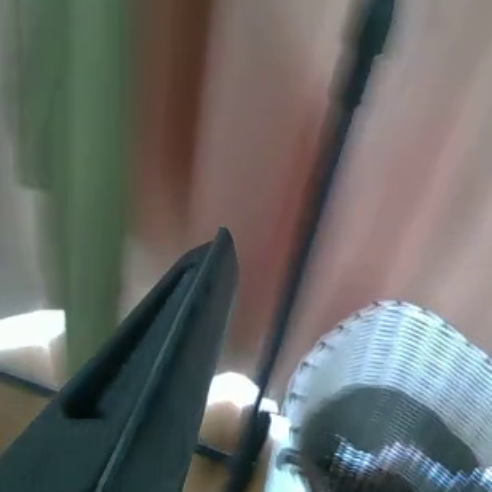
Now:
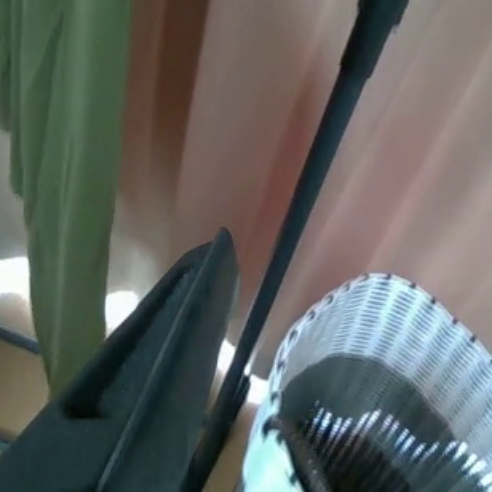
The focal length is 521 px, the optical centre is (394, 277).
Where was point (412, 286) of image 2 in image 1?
[423, 312]
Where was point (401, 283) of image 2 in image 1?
[411, 309]
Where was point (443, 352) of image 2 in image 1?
[460, 377]
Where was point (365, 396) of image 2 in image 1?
[385, 428]
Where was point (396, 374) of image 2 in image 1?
[416, 403]
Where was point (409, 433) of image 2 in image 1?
[433, 463]
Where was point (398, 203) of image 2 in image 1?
[405, 231]
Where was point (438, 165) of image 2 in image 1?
[441, 191]
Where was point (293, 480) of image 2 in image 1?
out of view
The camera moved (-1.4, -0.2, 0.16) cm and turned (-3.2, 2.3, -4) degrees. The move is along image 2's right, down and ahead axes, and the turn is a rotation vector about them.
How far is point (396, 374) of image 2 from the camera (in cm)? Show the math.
Match in image 1: (416, 403)
Lens distortion: small
With the camera's turn undone = (416, 403) rotated by (3.2, -2.3, 4) degrees = (387, 373)
Parallax in x = 387 - 396 = -9 px, too small to triangulate
Depth by eye ≈ 77.1 cm
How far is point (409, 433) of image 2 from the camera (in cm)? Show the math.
Match in image 1: (433, 463)
Lens distortion: small
With the camera's turn undone = (433, 463) rotated by (3.2, -2.3, 4) degrees = (400, 432)
Parallax in x = 400 - 409 = -9 px, too small to triangulate
Depth by eye ≈ 77.2 cm
